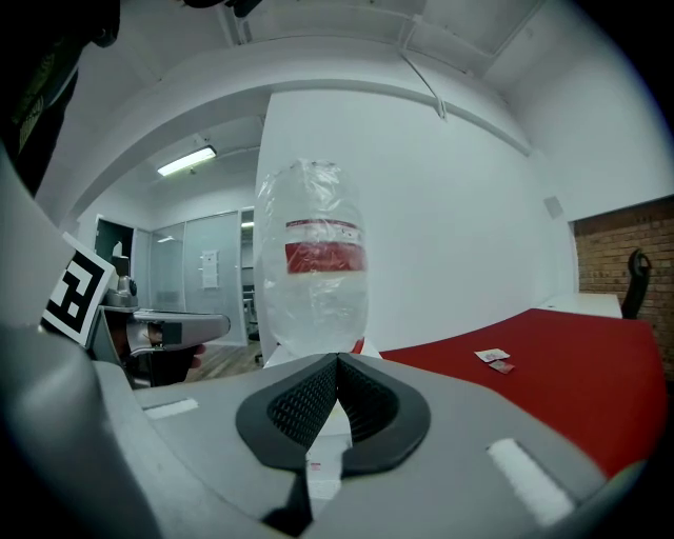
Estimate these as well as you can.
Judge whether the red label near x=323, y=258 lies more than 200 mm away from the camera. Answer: Yes
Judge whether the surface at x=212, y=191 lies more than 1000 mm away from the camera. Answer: Yes
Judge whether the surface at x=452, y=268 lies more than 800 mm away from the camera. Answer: No
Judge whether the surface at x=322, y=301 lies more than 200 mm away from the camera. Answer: Yes
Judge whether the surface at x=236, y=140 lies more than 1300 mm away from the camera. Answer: Yes
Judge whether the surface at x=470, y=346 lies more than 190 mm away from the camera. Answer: Yes
